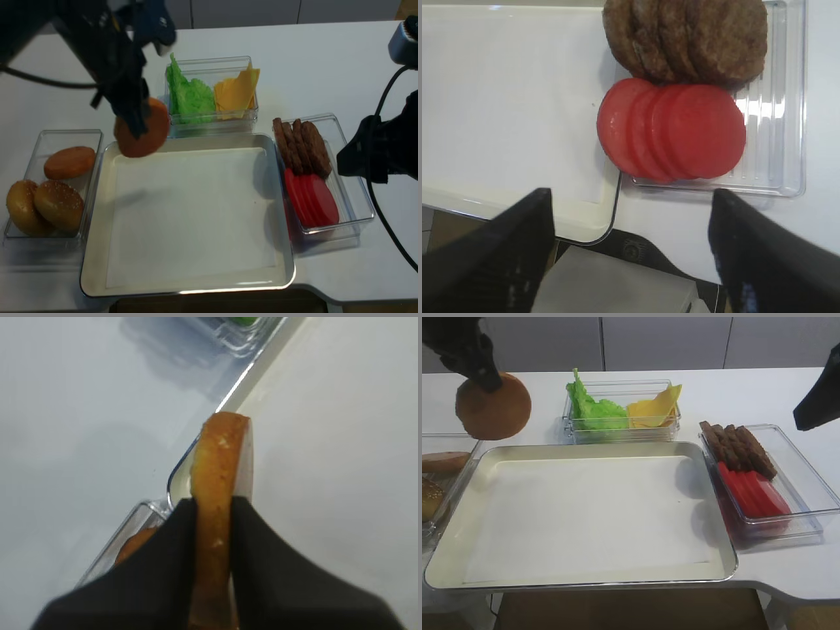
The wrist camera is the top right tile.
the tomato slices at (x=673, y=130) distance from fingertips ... 0.14 meters
